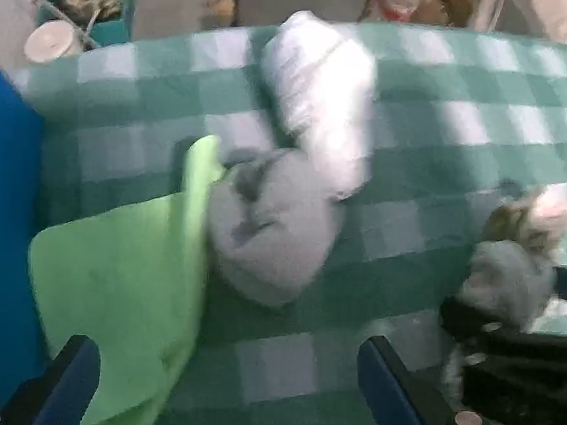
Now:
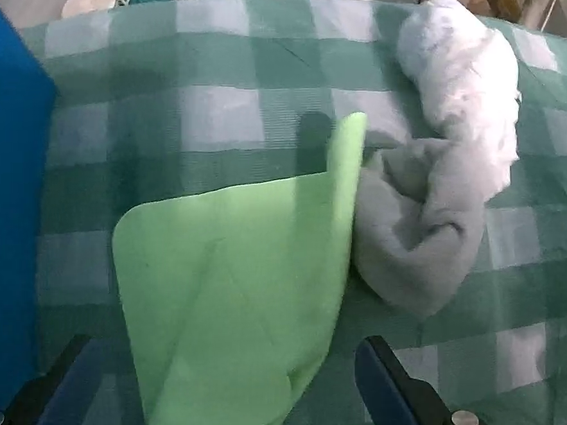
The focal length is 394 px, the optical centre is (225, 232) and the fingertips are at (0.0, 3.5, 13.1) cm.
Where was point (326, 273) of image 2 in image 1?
[183, 273]
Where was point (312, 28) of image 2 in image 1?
[191, 64]
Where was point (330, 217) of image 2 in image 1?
[182, 227]
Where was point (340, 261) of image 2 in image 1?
[192, 263]
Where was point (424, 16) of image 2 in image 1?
[280, 37]
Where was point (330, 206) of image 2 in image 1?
[182, 218]
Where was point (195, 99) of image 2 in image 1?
[90, 138]
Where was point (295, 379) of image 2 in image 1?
[168, 363]
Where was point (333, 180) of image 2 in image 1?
[184, 197]
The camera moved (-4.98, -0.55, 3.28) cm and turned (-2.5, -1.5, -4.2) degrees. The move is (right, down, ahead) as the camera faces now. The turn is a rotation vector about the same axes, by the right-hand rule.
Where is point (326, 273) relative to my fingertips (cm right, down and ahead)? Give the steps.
Same point in image 1: (183, 273)
Lens distortion: small
With the camera's turn undone = (183, 273) rotated by (2.5, 1.5, 4.2) degrees = (191, 253)
Shift in x = 191 - 326 = -135 px
Pixels from centre = 191 - 225 = -34 px
Depth = (focal length * move right - pixels from centre * move ahead) / shift = (394 * (-4.98) - (-34) * 3.28) / (-135) = (-1962.12 - (-111.52)) / (-135) = -1850.6 / (-135) = 13.7 cm
Right of the camera = (x - centre x) * depth / focal length = (326 - 225) * 13.7 / 394 = 3.5 cm
Down from the camera = (y - centre y) * depth / focal length = (273 - 232) * 13.7 / 394 = 1.4 cm
From the fingertips = (right, down, depth) - fingertips = (3.5, 1.4, 13.7) - (0.0, 3.5, 13.1) = (3.5, -2.1, 0.6) cm
Between the fingers? maybe
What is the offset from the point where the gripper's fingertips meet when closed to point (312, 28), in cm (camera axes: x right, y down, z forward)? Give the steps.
Same point in image 1: (191, 64)
Lens distortion: too large to triangulate
Estimated depth ≈ 17.2 cm
Right of the camera ≈ 4.3 cm
Down from the camera ≈ -10.0 cm
From the fingertips = (right, down, depth) - fingertips = (4.3, -10.0, 17.2) - (0.0, 3.5, 13.1) = (4.3, -13.5, 4.1) cm
Between the fingers? no
